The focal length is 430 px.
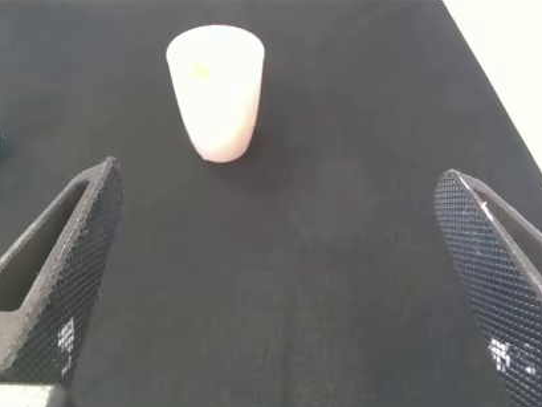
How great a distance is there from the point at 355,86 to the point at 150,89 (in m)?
0.265

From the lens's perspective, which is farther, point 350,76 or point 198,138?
point 350,76

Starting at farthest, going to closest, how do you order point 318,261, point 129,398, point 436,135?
point 436,135, point 318,261, point 129,398

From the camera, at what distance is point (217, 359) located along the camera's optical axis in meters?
0.347

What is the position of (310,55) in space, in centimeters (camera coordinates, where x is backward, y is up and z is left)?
(-58.5, 20.2, -5.3)

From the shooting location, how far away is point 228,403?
32.8 cm

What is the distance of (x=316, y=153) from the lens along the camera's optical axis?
0.487m

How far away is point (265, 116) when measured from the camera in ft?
1.718

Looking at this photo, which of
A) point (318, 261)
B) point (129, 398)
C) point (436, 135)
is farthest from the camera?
point (436, 135)

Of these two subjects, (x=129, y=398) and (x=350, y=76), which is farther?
(x=350, y=76)

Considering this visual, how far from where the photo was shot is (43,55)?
597 mm

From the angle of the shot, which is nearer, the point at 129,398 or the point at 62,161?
the point at 129,398

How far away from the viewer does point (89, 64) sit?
58.3cm

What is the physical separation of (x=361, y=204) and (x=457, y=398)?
0.631 ft

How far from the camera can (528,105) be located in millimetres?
522

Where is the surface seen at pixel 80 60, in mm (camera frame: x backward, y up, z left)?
(-587, 201, 268)

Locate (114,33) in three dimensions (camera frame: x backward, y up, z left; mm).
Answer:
(-613, 248, 229)

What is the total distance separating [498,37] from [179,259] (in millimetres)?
524

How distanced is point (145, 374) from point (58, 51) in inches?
19.20

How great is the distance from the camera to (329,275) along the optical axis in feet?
1.311

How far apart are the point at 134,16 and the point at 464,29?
477 mm

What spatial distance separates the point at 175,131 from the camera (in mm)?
508

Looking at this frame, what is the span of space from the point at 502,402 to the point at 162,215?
0.333 meters
